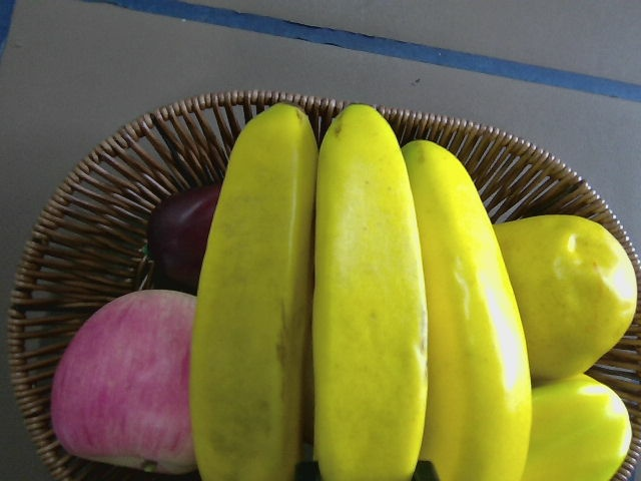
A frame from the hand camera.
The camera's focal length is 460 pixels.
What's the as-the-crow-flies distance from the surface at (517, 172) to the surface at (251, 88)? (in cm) 15 cm.
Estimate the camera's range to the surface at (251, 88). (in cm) 27 cm.
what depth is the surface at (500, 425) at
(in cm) 16 cm.
